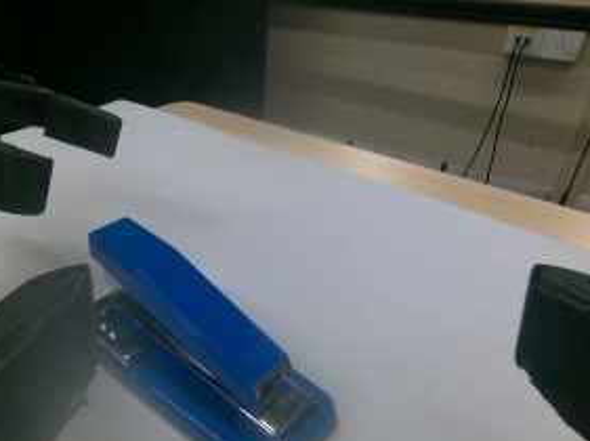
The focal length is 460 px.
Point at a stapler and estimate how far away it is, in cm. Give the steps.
Pixel: (187, 351)
Edge pixels: (148, 402), (235, 307)
Span in pixels = √((235 - 148)² + (402 - 307)²) = 129 px
Physical span ≈ 5.8 cm
Distance = focal length × physical span / span in pixels = 460 × 5.8 / 129 = 20.7 cm
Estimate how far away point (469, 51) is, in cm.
124.7
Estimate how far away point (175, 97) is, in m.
1.072
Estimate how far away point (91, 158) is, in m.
0.433
